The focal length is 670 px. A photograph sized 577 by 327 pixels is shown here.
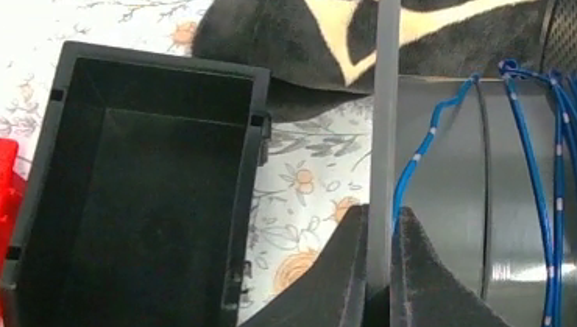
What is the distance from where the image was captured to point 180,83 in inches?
16.56

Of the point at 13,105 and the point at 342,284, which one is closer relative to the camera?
the point at 342,284

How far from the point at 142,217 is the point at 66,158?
67 millimetres

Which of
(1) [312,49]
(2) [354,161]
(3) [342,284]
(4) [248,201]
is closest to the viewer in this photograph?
(3) [342,284]

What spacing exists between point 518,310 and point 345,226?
0.181 feet

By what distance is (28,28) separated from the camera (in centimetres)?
49.2

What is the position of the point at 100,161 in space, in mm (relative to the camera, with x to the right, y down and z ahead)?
(-120, -2, 463)

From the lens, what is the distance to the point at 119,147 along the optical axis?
1.529ft

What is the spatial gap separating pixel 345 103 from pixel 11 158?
0.22 meters

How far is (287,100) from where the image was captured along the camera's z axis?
0.46 m

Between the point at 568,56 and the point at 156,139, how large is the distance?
0.32 m

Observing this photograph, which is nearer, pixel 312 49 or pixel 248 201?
pixel 248 201

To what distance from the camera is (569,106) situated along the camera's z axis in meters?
0.16

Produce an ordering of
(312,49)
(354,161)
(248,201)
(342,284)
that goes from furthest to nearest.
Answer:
(354,161) → (312,49) → (248,201) → (342,284)

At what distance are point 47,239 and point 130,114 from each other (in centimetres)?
11.0

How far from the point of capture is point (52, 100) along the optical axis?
394 millimetres

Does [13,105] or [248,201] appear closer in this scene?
[248,201]

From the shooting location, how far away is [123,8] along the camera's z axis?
0.50 metres

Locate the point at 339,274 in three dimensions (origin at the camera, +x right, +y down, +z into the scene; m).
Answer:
(0.008, 0.017, 0.104)

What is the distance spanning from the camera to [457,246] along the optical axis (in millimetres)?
153

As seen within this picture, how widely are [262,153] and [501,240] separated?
0.25m

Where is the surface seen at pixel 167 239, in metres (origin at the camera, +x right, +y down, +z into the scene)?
(-0.075, 0.048, 0.448)

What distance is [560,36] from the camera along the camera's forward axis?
215 mm
